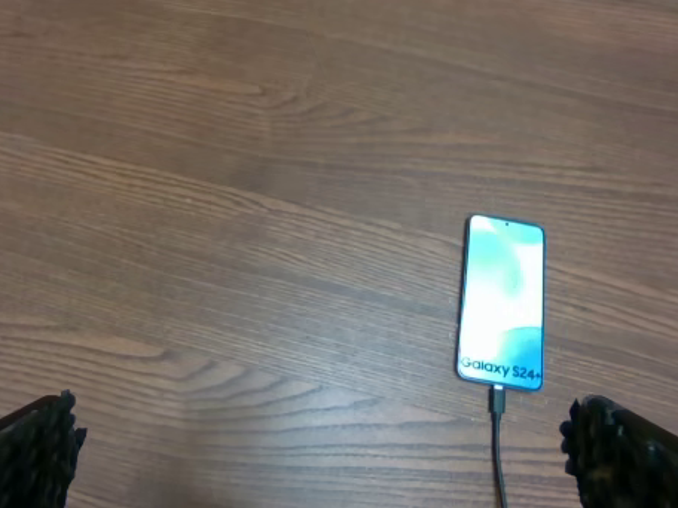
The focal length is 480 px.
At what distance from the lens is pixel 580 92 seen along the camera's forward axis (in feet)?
1.832

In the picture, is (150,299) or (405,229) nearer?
(150,299)

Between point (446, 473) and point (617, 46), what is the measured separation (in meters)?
0.526

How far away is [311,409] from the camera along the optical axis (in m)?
0.402

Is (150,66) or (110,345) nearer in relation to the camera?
(110,345)

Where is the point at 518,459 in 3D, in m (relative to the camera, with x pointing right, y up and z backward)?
(0.149, -0.172, -0.412)

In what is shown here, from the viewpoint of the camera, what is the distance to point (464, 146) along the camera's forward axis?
1.680 feet

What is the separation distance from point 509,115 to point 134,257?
0.414 metres

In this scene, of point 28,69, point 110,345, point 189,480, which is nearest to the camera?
point 189,480

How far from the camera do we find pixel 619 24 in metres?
0.604

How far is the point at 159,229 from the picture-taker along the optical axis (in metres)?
0.436

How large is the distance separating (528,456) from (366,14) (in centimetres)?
48.7

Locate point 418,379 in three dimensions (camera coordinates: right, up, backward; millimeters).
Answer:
(68, -109, -423)

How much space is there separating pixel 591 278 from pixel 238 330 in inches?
13.30

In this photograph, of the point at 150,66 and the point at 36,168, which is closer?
the point at 36,168

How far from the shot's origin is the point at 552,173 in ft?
1.688

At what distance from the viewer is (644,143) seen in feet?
1.785

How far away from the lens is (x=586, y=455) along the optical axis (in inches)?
3.62

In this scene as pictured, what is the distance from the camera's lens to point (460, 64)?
1.806 feet

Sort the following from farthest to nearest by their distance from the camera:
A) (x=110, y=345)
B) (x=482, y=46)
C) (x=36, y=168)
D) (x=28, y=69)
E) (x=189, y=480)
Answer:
(x=482, y=46), (x=28, y=69), (x=36, y=168), (x=110, y=345), (x=189, y=480)

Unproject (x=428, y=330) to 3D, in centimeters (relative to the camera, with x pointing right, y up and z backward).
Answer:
(8.0, -6.9, -43.9)

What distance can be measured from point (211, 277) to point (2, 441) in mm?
364

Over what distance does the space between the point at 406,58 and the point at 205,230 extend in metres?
0.297
